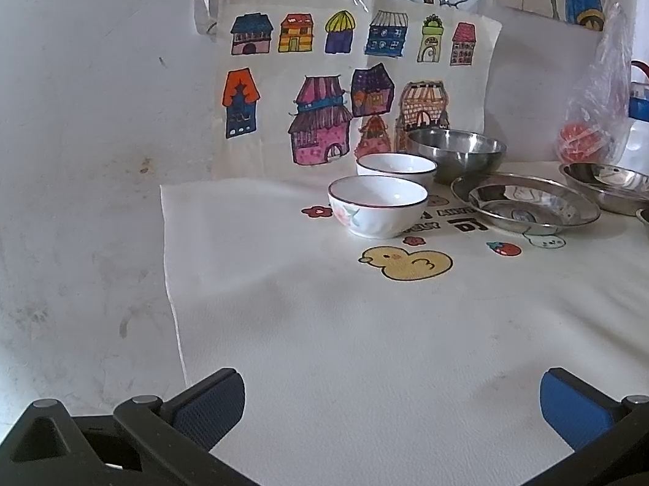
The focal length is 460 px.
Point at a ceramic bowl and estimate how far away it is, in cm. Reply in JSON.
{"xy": [378, 212], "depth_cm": 37.3}
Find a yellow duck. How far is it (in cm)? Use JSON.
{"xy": [399, 264], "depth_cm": 36.2}
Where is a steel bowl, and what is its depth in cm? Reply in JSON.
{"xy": [620, 181], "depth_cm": 58.3}
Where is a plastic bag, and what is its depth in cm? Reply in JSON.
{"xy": [596, 112], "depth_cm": 63.1}
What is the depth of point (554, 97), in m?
0.691
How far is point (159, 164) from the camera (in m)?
0.485
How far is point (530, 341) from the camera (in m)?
0.279
